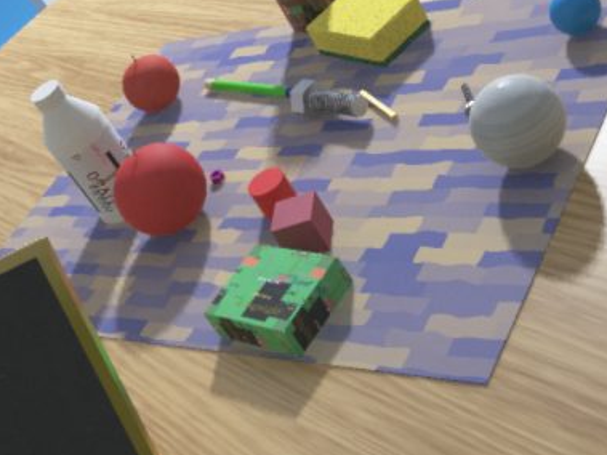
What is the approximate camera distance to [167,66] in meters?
1.118

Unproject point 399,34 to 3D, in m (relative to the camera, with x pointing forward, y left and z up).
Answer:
(0.989, -0.087, 0.175)

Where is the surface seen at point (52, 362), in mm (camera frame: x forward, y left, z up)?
(671, 158, -85)

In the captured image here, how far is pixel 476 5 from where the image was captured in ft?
3.264

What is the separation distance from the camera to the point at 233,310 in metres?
0.791

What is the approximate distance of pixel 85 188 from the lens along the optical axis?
0.993m

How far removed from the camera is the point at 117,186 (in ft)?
3.030

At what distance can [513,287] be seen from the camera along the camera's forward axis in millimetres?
718

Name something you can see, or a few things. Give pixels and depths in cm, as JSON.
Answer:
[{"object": "bolt", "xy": [322, 101], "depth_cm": 95.6}, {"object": "bottle", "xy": [82, 146], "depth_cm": 96.3}, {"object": "pen", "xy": [249, 88], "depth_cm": 106.8}]

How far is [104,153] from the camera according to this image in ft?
3.203

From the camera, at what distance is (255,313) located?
2.547 feet
